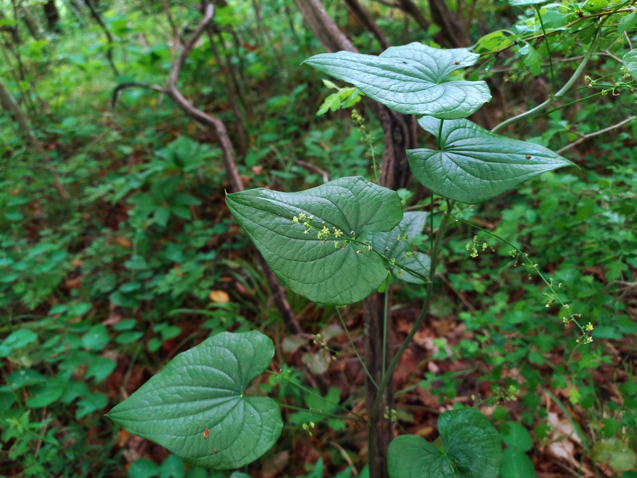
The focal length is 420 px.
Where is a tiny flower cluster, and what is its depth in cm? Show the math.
Location: (322, 229)
Endpoints: (292, 217), (348, 241)
Size in pixels = sqrt((348 - 292)^2 + (241 - 217)^2) = 61 px
True size: about 2.8 cm
Distance from the camera = focal length * true size / size in pixels = 420 * 2.8 / 61 = 19.3 cm
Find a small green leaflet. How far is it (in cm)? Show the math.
Location: (411, 79)
Endpoints: (305, 61), (489, 93)
Size in pixels = sqrt((489 - 305)^2 + (93 - 61)^2) = 187 px
True size: about 8.4 cm
Distance from the camera = focal length * true size / size in pixels = 420 * 8.4 / 187 = 18.9 cm
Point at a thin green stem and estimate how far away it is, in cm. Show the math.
Location: (417, 324)
Endpoints: (371, 448), (453, 201)
Size in pixels = sqrt((453 - 371)^2 + (448 - 201)^2) = 260 px
True size: about 15.1 cm
Distance from the camera = focal length * true size / size in pixels = 420 * 15.1 / 260 = 24.4 cm
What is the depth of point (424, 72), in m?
0.20
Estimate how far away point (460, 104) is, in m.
0.18
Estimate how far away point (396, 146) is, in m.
0.34
